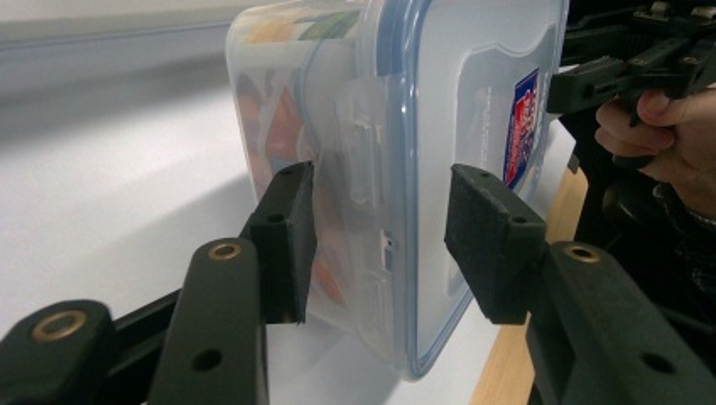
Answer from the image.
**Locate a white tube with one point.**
This image doesn't seem to have a white tube in it.

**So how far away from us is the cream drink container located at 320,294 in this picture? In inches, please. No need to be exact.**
There isn't a cream drink container in this view.

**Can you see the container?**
yep

